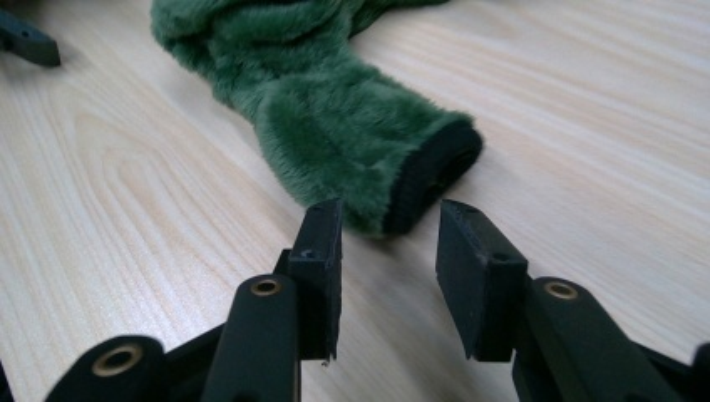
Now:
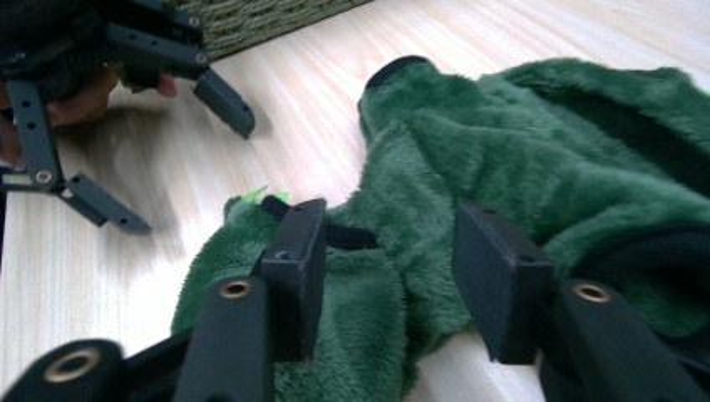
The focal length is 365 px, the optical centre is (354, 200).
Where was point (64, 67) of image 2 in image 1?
out of view
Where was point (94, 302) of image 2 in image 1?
[21, 122]
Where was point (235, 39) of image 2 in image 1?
out of view
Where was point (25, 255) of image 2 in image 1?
out of view
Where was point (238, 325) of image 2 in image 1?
on the gripper
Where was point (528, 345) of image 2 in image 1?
on the gripper
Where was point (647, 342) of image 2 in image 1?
on the gripper
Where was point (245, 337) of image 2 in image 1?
on the gripper
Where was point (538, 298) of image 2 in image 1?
on the gripper
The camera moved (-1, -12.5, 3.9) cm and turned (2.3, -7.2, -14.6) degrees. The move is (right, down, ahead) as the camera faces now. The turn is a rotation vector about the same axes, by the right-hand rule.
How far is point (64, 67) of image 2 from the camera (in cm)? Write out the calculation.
Match in image 1: out of view, so can't triangulate
Depth: about 17.9 cm
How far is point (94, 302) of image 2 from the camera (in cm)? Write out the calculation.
Match in image 1: (21, 122)
Lens distortion: small
With the camera's turn undone = (21, 122) rotated by (-2.3, 7.2, 14.6) degrees = (124, 76)
Parallax in y = 76 - 302 = -226 px
Pixels from centre = 76 - 200 = -124 px
Depth = (focal length * move down - pixels from centre * move ahead) / parallax = (365 * (-12.5) - (-124) * 3.9) / (-226) = (-4562.5 - (-483.6)) / (-226) = -4078.9 / (-226) = 18.0 cm
